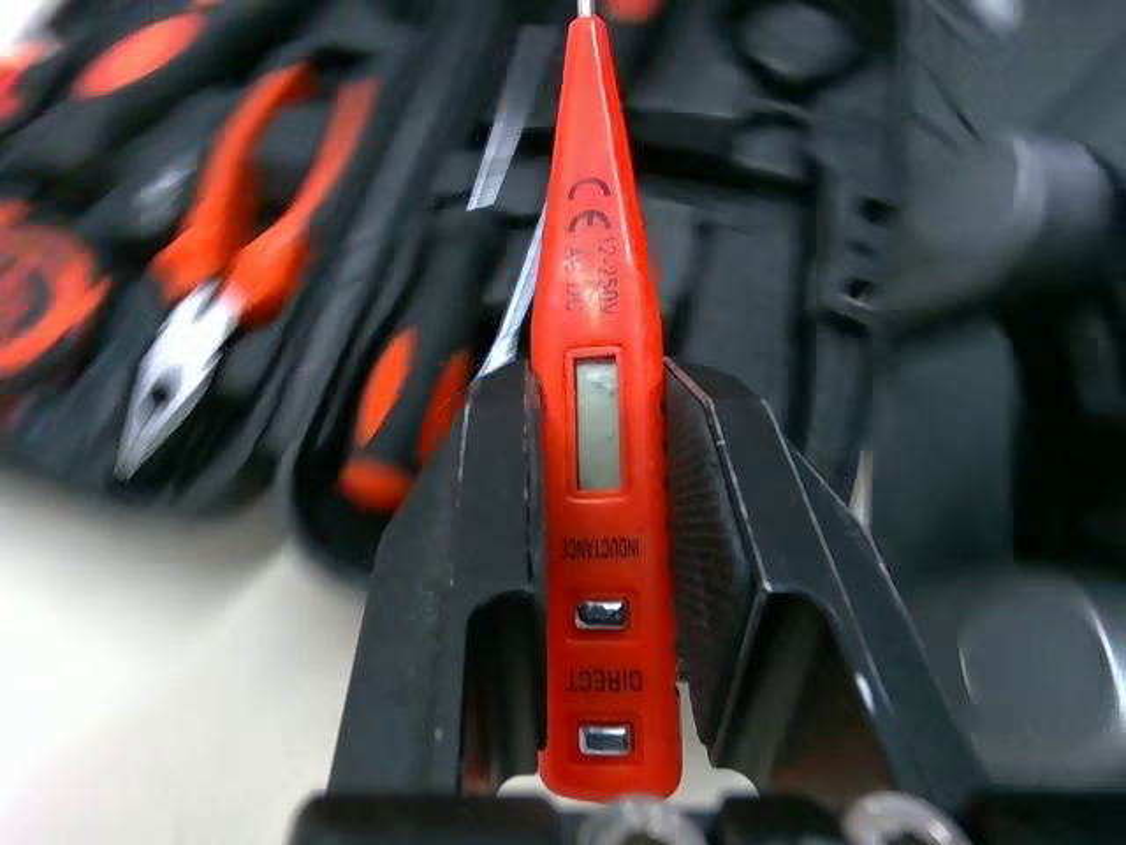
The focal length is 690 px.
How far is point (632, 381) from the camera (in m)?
0.087
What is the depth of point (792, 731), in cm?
6.0
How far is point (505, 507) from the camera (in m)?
0.062
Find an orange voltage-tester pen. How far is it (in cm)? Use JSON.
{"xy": [599, 317], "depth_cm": 9.0}
